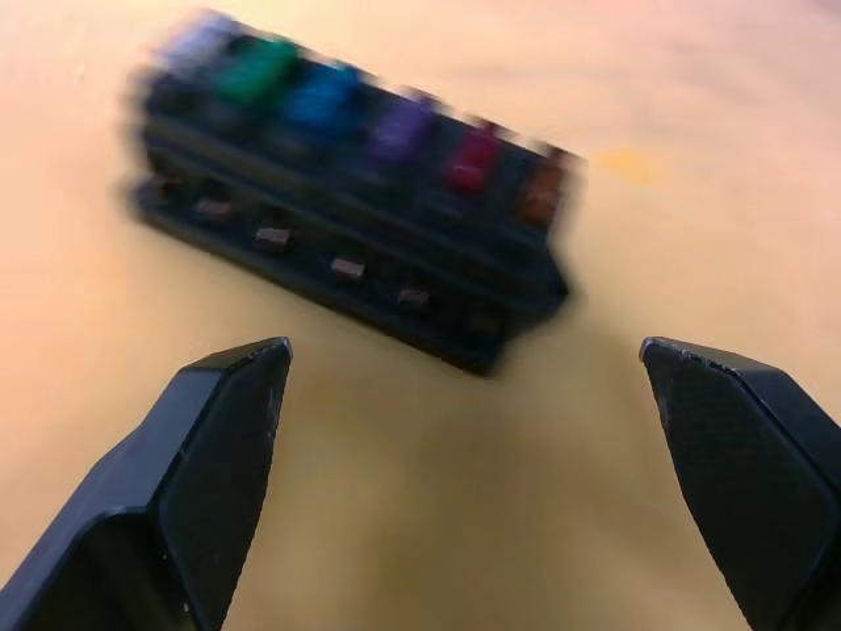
Work out how long the fuse box at (348, 249) is. [cm]
=> 10.4 cm
